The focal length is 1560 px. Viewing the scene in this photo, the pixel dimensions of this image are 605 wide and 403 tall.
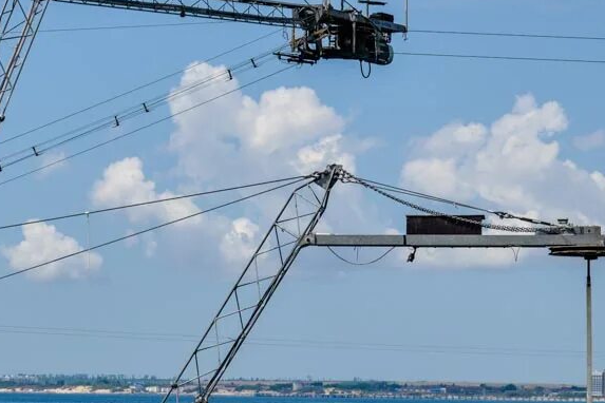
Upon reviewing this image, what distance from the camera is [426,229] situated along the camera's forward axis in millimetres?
23527

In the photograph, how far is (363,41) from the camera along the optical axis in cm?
3716

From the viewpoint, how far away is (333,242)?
2402 centimetres

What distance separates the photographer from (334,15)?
36.7m

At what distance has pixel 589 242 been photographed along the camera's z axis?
22645 millimetres

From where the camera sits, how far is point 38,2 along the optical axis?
35.8m

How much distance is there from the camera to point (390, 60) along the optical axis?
37461 millimetres

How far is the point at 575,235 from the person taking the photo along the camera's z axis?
2286 centimetres
